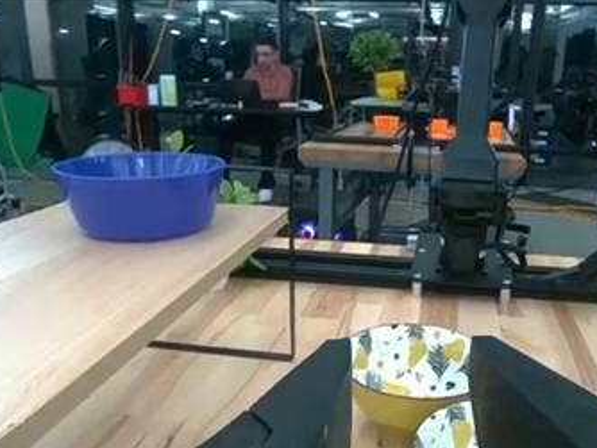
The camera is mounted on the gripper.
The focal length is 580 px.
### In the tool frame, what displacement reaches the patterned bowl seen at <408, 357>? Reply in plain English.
In the end effector's own frame, reaching the patterned bowl seen at <408, 357> takes a move of 27mm right, 188mm down and 343mm forward.

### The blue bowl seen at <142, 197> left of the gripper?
Yes

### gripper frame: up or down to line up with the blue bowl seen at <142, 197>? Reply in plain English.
For pointing at the blue bowl seen at <142, 197>, the required vertical shift in the gripper's own frame is down.

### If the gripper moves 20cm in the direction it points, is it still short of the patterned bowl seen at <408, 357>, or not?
Yes

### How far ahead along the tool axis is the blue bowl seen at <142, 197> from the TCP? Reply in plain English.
Along the tool axis, the blue bowl seen at <142, 197> sits beyond the tool tip by 275mm.

